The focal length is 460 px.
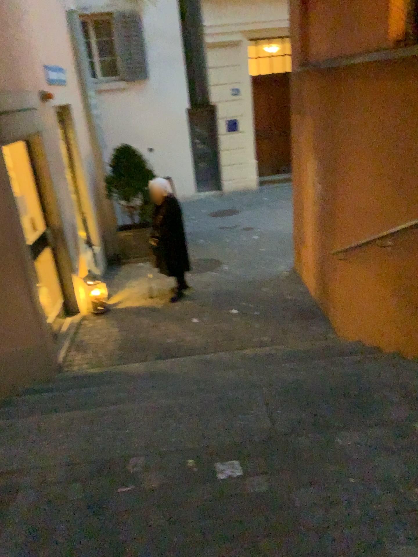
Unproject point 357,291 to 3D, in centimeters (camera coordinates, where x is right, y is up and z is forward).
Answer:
(121, -16, 375)

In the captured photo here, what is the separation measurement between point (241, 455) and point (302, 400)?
0.48 meters

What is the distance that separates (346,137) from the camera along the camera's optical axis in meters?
3.66

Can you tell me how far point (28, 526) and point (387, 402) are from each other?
161cm

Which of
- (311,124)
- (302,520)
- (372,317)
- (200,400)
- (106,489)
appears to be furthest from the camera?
(311,124)

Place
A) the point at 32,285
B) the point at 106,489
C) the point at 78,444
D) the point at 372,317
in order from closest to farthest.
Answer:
the point at 106,489 → the point at 78,444 → the point at 372,317 → the point at 32,285

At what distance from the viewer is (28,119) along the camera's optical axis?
164 inches

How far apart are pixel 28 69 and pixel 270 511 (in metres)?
4.54

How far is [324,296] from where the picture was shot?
15.5 ft

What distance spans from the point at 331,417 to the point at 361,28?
2849 mm

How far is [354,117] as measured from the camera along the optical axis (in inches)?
135

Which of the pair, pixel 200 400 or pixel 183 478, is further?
pixel 200 400

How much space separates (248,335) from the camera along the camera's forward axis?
4.70m

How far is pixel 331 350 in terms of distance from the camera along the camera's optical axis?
356cm

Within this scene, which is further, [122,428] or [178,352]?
[178,352]

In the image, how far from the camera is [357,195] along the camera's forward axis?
11.6 feet

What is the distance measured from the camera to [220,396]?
2367 millimetres

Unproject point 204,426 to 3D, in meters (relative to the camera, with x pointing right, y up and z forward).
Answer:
(-0.02, -0.71, 2.13)

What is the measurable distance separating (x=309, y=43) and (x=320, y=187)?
60.4 inches

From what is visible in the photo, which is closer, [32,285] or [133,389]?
[133,389]

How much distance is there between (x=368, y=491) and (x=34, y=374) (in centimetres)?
290

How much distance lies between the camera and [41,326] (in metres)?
3.97

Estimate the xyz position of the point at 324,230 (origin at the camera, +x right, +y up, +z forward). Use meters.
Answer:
(1.13, 0.41, 4.50)
